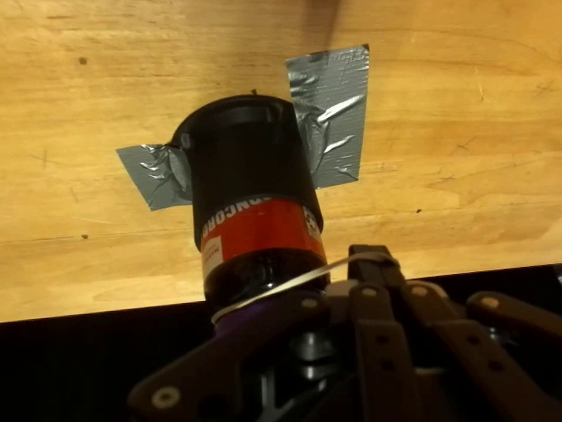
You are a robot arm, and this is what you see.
1. How far back from the lens is the spot at (x=50, y=204)? No need to be exact.
Roughly 32 cm
2. I'm wondering how far the spot at (x=299, y=57) is from the spot at (x=428, y=299). No need to be exact.
Roughly 17 cm
3. What distance separates the spot at (x=179, y=279) from the camera? No need to be exact.
Roughly 43 cm
4. At what distance from the camera does the spot at (x=428, y=299) appear? No need to be exact.
Roughly 12 cm
5. What's the spatial distance between the spot at (x=50, y=204) and the spot at (x=288, y=260)? No need to be exact.
Roughly 20 cm
6. What's the camera's distance to the spot at (x=503, y=173)? No need to be exact.
Roughly 36 cm
7. Compute the depth of the spot at (x=299, y=57) in camera coordinates. No need to be exact.
Roughly 24 cm
8. What depth does the camera see the spot at (x=183, y=104) at? No need to be exact.
Roughly 26 cm
